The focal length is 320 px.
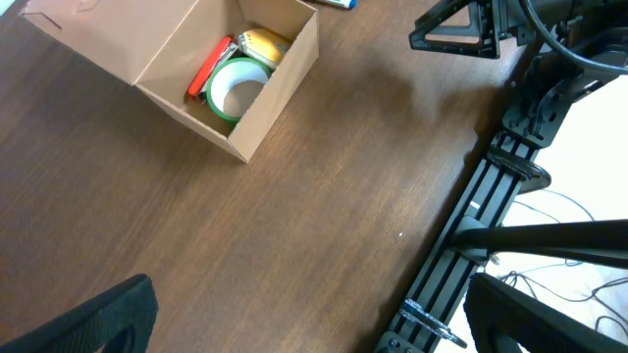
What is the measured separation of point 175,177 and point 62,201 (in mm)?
162

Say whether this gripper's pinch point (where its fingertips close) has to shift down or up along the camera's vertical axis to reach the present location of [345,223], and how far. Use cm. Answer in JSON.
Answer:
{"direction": "down", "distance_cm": 2.8}

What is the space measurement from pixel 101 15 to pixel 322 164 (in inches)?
12.85

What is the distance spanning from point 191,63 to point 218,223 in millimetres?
221

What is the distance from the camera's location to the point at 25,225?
0.44 metres

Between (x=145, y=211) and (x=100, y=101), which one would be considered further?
(x=100, y=101)

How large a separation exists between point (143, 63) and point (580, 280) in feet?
1.99

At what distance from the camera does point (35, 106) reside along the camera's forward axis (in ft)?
1.54

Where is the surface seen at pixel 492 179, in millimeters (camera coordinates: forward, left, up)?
(413, -233, -4)

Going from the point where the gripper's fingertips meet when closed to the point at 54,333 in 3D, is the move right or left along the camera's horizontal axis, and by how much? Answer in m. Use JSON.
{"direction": "left", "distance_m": 0.049}

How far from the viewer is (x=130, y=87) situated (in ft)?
1.54

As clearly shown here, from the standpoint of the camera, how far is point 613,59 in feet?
1.01

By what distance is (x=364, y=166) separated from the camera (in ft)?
1.45

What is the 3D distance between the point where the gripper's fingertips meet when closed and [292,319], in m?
0.35

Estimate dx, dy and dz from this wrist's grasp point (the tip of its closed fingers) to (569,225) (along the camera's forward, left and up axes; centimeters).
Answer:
(13.3, -18.6, -0.1)

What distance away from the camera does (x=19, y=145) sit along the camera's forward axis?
45.7cm

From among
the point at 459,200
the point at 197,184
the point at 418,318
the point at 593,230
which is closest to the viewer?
the point at 593,230

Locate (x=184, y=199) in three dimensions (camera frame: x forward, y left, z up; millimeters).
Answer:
(437, 177, -31)

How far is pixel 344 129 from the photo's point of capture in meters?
0.45

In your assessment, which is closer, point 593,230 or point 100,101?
point 593,230

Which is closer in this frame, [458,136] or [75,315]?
[75,315]

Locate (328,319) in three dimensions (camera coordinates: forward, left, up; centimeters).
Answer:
(40.6, -1.8, -18.2)

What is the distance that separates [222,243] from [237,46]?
28.1cm

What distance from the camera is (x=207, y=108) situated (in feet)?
1.50

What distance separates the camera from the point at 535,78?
0.42m

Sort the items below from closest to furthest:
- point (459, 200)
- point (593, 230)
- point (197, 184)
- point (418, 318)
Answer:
point (593, 230) → point (418, 318) → point (459, 200) → point (197, 184)

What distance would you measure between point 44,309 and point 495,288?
0.54 m
